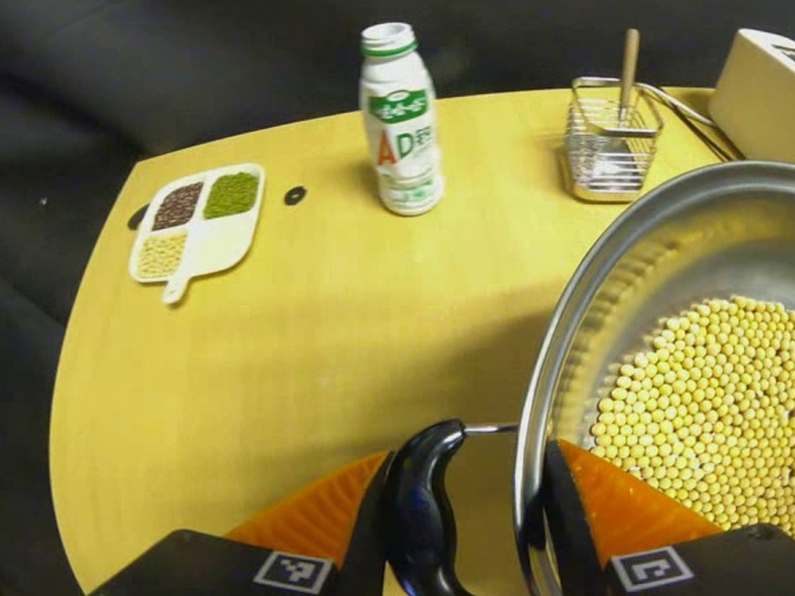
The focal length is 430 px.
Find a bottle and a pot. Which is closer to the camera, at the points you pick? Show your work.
Bottle: at (401, 120), depth ≈ 32.4 cm
Pot: at (748, 306), depth ≈ 20.8 cm
Depths: 20.8 < 32.4
Closer to the camera: pot
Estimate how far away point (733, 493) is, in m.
0.150
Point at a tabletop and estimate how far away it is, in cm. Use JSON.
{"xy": [304, 332], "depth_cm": 34.7}
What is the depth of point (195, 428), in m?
0.288
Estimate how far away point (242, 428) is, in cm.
29.2
